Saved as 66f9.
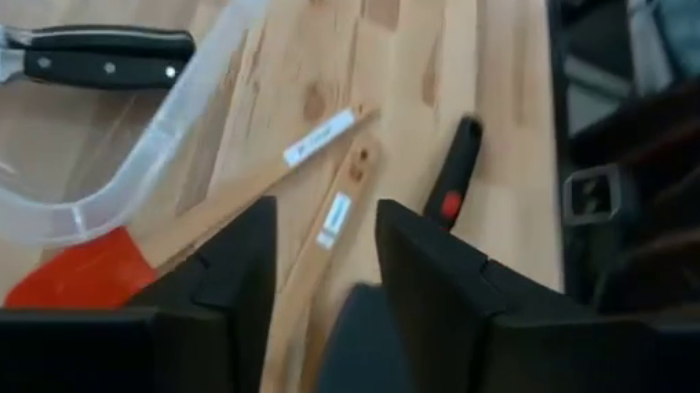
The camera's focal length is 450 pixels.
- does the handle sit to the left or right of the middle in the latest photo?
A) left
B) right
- A
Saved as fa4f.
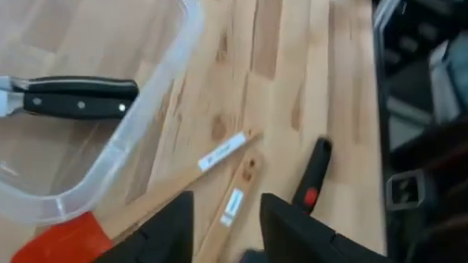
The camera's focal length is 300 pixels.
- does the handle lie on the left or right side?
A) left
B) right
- A
